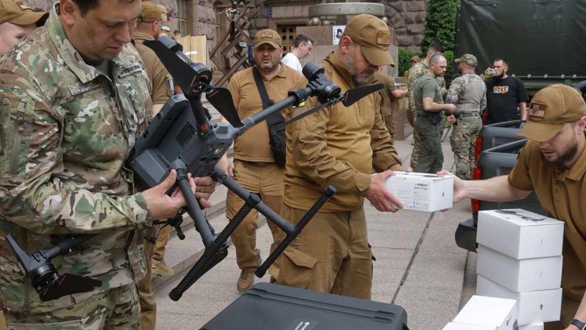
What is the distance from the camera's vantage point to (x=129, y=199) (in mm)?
2073

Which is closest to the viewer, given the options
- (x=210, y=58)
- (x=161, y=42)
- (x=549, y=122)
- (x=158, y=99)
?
(x=161, y=42)

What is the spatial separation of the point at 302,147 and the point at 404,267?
325 centimetres

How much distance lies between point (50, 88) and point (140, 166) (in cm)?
40

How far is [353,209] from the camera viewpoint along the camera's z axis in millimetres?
3670

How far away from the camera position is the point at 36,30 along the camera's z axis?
84.4 inches

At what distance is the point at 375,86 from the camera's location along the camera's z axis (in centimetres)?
281

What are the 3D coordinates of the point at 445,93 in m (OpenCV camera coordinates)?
(2.86, -1.34, 12.38)

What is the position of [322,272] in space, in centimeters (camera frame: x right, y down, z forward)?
(16, 58, 358)

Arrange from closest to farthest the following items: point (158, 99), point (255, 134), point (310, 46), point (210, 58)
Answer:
point (158, 99) → point (255, 134) → point (310, 46) → point (210, 58)

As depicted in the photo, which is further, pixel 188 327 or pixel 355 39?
pixel 188 327

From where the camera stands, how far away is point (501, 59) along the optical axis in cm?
1076

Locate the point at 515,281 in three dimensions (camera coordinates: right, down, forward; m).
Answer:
(1.07, 0.56, 3.19)

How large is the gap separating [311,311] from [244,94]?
3410 millimetres

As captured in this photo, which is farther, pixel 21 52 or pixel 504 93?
pixel 504 93

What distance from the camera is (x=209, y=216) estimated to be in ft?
25.3

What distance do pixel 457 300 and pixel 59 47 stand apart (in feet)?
13.7

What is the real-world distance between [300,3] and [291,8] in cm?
45

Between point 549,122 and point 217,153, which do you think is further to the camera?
point 549,122

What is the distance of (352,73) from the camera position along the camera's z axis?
11.9ft

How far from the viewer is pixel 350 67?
3.60 meters

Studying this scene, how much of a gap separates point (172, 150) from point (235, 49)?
13.4m

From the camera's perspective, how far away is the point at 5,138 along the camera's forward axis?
6.18ft
